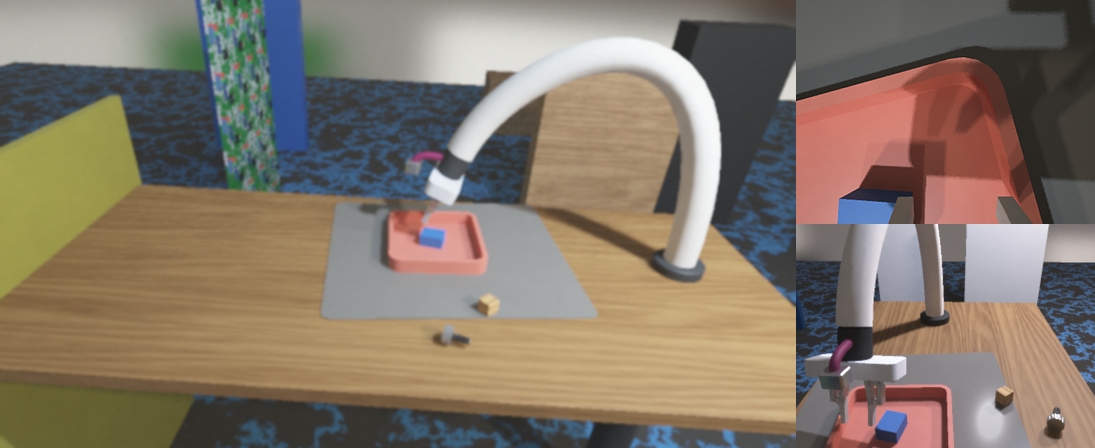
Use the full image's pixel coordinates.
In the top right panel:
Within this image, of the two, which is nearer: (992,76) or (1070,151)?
(992,76)

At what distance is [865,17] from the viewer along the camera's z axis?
0.462 ft

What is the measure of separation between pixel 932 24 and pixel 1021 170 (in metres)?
0.110

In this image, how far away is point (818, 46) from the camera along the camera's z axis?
13.8 cm

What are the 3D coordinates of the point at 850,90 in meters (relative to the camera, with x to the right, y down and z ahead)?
(-0.054, -0.012, 0.105)

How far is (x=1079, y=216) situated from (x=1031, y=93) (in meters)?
0.081

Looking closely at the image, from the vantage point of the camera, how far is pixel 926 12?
141 mm

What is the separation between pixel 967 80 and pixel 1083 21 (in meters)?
0.087

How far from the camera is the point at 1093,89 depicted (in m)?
0.131

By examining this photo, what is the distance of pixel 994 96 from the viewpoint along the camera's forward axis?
10.4 cm

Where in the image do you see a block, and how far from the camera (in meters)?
(863, 223), 0.095 meters

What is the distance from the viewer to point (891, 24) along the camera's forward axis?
140 millimetres

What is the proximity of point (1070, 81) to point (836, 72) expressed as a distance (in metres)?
0.159

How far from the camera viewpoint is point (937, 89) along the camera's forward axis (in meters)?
0.129

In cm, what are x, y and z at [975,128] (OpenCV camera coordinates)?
(1.9, 1.1, 12.5)

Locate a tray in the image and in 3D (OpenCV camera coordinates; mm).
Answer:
[886,147], at (-40, 24, 124)

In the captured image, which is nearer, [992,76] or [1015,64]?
[992,76]

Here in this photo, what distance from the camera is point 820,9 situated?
0.142 m
